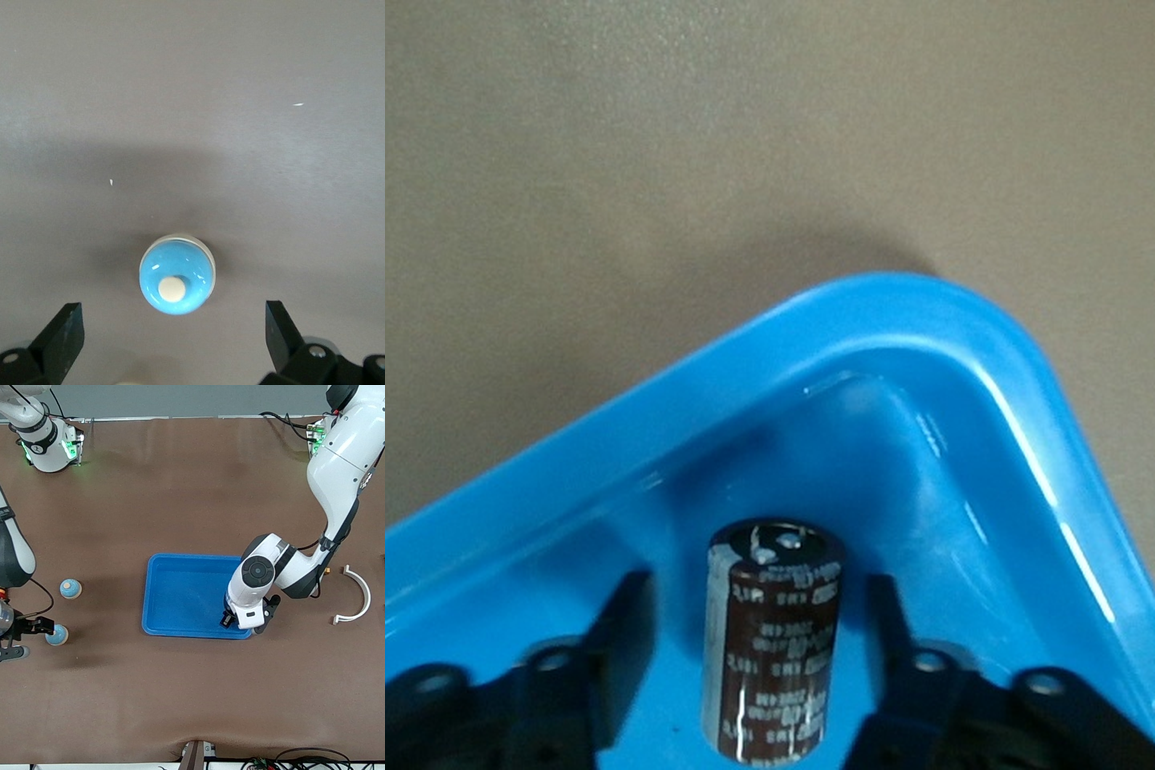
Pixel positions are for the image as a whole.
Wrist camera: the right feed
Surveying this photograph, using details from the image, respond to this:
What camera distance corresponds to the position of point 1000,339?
0.369 feet

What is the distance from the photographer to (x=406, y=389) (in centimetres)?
14.7

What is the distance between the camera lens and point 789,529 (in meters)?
0.143

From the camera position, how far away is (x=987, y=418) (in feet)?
0.389

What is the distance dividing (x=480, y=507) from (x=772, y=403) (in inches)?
2.51

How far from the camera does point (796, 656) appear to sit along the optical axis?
0.126 metres

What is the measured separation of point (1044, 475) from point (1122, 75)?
9.0cm

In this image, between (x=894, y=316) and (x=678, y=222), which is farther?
(x=678, y=222)

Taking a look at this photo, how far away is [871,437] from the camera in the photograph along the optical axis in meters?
0.147

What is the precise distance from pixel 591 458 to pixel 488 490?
0.80 inches

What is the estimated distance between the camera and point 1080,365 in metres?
0.145

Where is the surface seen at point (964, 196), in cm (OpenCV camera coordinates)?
(4.4, -4.2, 13.8)

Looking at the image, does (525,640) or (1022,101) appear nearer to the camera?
(1022,101)

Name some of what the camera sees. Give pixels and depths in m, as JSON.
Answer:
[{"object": "capacitor", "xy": [772, 658], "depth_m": 0.125}]

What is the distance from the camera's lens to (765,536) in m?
0.138

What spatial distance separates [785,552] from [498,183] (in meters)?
0.101

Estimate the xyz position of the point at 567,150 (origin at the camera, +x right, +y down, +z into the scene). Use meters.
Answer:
(-0.044, -0.051, 0.137)

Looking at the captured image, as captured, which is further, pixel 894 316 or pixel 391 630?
pixel 391 630
